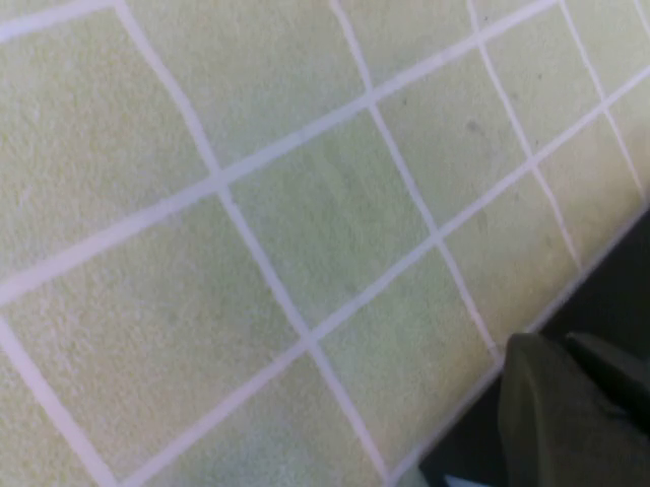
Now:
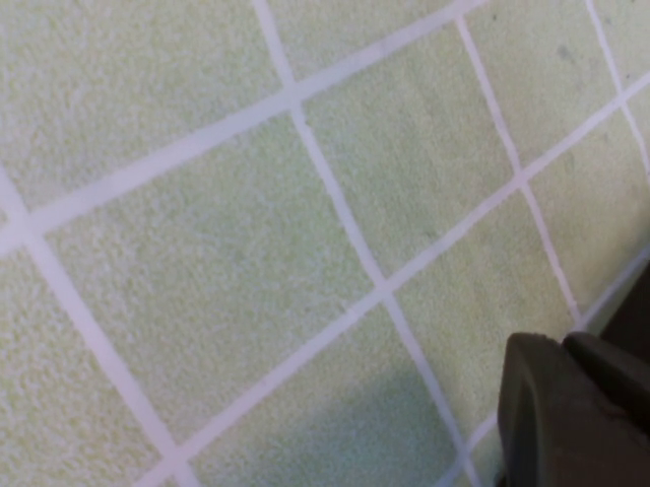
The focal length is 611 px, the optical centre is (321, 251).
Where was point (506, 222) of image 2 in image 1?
[423, 276]
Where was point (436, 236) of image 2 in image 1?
[357, 291]
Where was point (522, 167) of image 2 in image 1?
[437, 227]
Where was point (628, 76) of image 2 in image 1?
[537, 142]
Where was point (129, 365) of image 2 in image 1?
[74, 415]
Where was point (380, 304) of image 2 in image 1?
[305, 353]
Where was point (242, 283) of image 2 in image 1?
[175, 340]
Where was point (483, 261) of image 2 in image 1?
[403, 311]
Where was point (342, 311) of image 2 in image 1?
[270, 361]
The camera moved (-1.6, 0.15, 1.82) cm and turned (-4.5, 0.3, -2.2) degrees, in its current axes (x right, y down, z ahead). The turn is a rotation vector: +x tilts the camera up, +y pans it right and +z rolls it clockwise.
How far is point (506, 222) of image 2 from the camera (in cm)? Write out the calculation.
In image 1: (423, 276)
Lens distortion: small
Without the rotation = (423, 276) rotated by (4.5, -0.3, 2.2) degrees = (420, 232)
Shift in x = 420 - 506 = -86 px
Pixels from centre = 420 - 321 = 99 px
Depth = (focal length * move right - pixels from centre * move ahead) / shift = (611 * (-1.6) - 99 * 1.82) / (-86) = (-977.6 - 180.18) / (-86) = -1157.78 / (-86) = 13.5 cm
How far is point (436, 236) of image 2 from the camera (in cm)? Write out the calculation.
In image 1: (357, 291)
Lens distortion: small
Without the rotation = (357, 291) rotated by (4.5, -0.3, 2.2) degrees = (353, 244)
Shift in x = 353 - 436 = -83 px
Pixels from centre = 353 - 321 = 32 px
Depth = (focal length * move right - pixels from centre * move ahead) / shift = (611 * (-1.6) - 32 * 1.82) / (-83) = (-977.6 - 58.24) / (-83) = -1035.84 / (-83) = 12.5 cm
